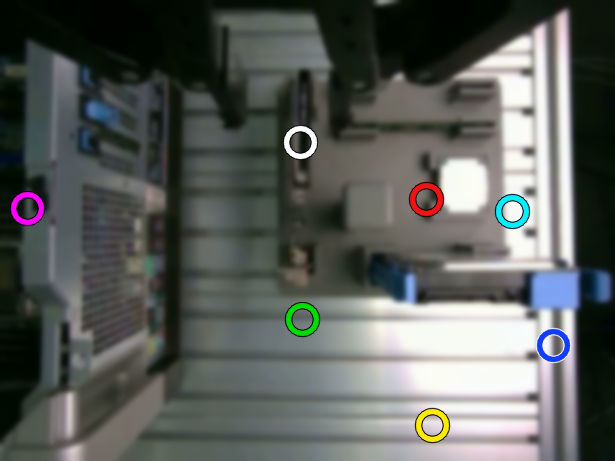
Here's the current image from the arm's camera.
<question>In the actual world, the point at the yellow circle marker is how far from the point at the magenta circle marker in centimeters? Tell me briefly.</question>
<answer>Best guess: 37.6cm.</answer>
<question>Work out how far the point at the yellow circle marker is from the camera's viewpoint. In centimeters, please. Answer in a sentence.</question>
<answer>The point at the yellow circle marker sits about 36.2cm away.</answer>
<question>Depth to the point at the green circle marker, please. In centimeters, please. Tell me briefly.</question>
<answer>Approximately 36.6cm.</answer>
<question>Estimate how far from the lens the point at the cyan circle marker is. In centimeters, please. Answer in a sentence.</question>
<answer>It's roughly 36.7cm from the lens.</answer>
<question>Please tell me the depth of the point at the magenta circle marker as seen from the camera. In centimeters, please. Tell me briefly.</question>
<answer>Somewhere near 20.5cm.</answer>
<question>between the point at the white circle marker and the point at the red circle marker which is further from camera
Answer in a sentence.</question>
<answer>I'd go with the point at the red circle marker.</answer>
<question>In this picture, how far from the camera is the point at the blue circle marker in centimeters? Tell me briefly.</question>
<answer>36.4cm.</answer>
